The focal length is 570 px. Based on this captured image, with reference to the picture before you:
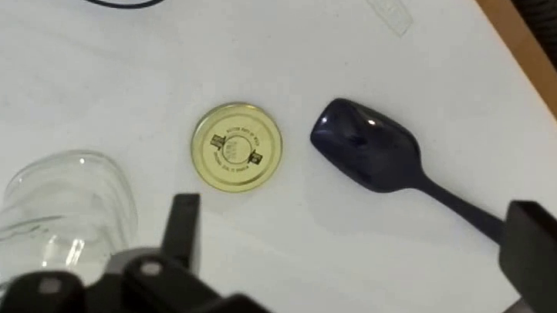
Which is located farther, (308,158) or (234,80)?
(308,158)

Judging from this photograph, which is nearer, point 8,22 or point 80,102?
point 8,22

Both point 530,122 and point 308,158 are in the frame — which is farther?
point 530,122

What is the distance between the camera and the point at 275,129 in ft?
1.351

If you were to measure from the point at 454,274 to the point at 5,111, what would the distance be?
1.244 ft

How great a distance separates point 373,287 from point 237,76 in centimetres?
21.6

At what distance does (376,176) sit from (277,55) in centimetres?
12.0

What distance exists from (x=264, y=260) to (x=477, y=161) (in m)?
0.189

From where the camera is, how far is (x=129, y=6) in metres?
0.355

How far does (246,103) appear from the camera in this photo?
0.406m

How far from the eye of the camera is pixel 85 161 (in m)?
0.383

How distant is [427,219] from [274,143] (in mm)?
150

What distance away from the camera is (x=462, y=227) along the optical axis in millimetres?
481

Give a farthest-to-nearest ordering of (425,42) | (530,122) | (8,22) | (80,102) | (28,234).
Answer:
(530,122) > (425,42) > (80,102) > (8,22) > (28,234)

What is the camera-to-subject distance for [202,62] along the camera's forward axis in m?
0.392

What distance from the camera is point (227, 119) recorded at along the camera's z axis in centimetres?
40.4

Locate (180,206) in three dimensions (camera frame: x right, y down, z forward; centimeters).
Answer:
(-2.5, 1.3, 14.5)

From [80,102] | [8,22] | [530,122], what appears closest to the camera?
[8,22]

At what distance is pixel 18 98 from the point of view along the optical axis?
375 millimetres

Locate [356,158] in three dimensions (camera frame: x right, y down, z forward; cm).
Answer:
(5.7, 0.1, 42.5)

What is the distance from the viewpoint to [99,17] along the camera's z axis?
36.9 cm

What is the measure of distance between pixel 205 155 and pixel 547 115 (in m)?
0.275

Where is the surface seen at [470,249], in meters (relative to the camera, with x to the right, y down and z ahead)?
(0.163, 0.079, 0.490)
